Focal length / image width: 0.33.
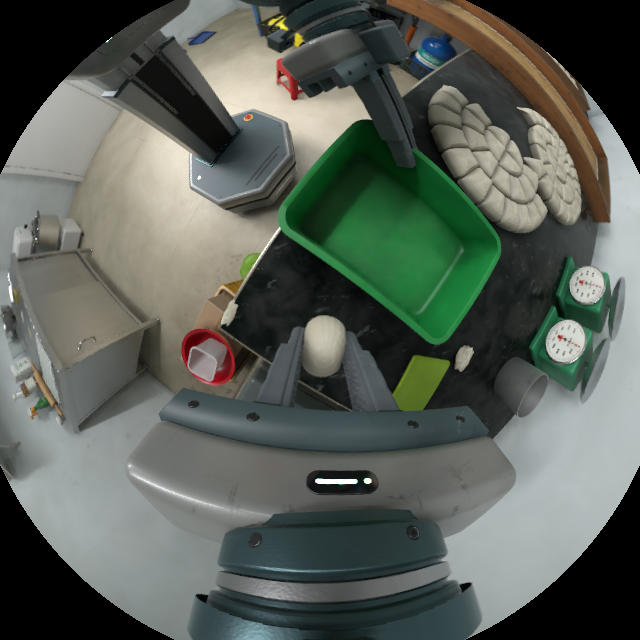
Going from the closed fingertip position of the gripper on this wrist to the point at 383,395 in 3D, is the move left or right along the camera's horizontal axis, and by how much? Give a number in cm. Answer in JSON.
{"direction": "right", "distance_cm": 3.0}

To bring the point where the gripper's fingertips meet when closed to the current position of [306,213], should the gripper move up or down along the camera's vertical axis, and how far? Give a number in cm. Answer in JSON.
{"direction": "up", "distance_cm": 16.1}

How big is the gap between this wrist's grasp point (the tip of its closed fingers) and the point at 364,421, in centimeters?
13.9

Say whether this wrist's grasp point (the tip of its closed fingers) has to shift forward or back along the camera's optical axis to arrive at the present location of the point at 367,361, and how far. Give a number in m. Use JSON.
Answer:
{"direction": "back", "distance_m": 0.065}

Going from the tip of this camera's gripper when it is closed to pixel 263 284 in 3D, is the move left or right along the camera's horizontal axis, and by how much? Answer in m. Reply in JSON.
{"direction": "left", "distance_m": 0.083}

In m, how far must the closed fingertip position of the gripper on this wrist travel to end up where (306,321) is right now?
0.103

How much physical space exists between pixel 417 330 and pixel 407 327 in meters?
0.083

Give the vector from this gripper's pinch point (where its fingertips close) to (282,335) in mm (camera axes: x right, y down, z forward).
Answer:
(-59, 3, 104)

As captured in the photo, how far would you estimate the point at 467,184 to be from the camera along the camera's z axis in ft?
0.742

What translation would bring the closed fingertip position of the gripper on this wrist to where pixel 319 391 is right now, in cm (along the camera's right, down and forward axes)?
(-0.4, 9.9, 13.2)

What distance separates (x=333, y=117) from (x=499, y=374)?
1.509m

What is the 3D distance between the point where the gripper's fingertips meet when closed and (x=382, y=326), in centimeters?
13.6

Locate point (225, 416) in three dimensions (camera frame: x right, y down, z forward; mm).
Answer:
(-33, 34, 63)

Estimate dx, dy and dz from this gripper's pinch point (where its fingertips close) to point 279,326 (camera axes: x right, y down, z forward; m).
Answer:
(-0.063, -0.011, 0.100)

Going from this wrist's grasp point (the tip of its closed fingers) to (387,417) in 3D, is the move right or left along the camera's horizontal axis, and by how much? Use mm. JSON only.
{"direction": "right", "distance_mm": 23}

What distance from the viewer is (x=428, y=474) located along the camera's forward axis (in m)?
0.044

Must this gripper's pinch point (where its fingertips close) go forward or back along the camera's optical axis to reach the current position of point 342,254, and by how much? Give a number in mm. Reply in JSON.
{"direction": "forward", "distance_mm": 68}

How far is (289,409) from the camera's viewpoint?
0.073 meters

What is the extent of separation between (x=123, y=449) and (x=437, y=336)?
1.666 metres

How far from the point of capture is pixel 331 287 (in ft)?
0.959
